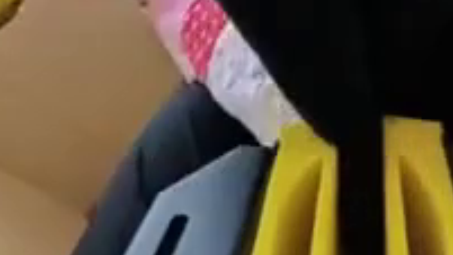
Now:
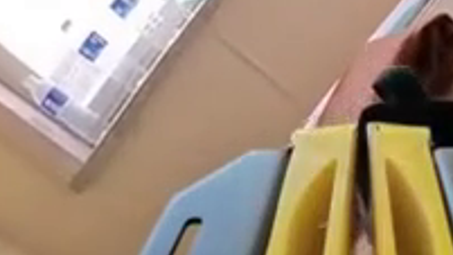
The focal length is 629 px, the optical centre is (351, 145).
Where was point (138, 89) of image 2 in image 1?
out of view
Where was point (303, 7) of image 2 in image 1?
out of view
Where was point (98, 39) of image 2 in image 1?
out of view
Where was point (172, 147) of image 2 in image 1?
out of view
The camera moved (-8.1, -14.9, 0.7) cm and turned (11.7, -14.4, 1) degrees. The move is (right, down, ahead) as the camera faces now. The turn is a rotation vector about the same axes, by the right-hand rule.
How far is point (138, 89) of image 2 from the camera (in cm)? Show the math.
Match in image 1: out of view, so can't triangulate
Depth ≈ 154.1 cm
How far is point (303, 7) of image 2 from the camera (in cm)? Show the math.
Match in image 1: out of view, so can't triangulate
Depth ≈ 156.4 cm
